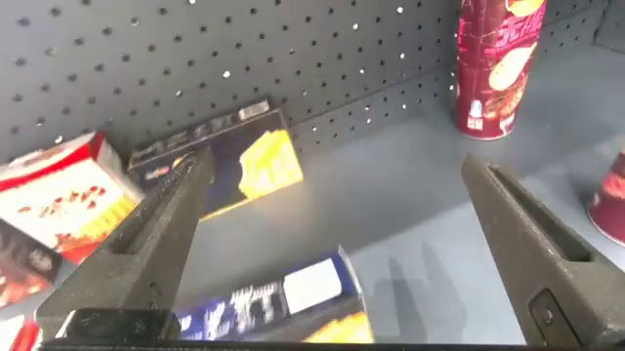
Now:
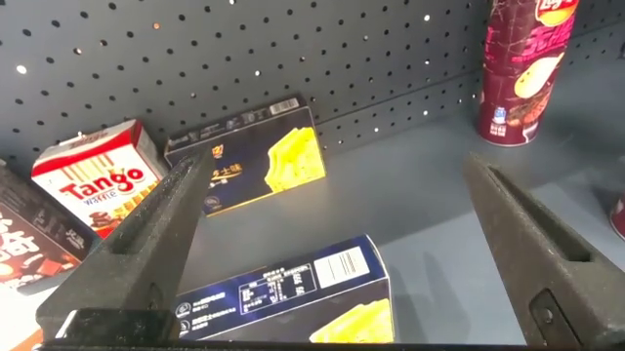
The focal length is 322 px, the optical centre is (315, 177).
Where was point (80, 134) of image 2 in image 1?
[37, 149]
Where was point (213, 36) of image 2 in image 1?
[172, 40]
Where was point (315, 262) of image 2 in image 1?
[286, 278]
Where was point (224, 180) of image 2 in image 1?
hidden
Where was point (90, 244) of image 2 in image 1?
[58, 264]
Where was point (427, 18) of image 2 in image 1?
[400, 10]
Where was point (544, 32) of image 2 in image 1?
[515, 22]
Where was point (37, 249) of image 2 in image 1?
[1, 273]
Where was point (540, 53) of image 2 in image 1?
[513, 43]
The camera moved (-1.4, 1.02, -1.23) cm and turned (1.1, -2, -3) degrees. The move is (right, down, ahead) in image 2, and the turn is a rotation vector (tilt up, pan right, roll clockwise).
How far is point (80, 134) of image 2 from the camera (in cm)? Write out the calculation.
Match in image 1: (37, 149)
Lens distortion: too large to triangulate
Estimated depth ~ 31.1 cm
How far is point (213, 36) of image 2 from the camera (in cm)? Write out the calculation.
Match in image 1: (172, 40)
Lens distortion: small
Without the rotation = (172, 40) rotated by (-1.1, 2, 3) degrees = (193, 42)
Parallax in x = 193 - 213 = -20 px
Pixels from centre = 193 - 315 = -122 px
Depth = (focal length * move right - pixels from centre * move ahead) / parallax = (322 * (-1.4) - (-122) * (-1.23)) / (-20) = (-450.8 - 150.06) / (-20) = -600.86 / (-20) = 30.0 cm
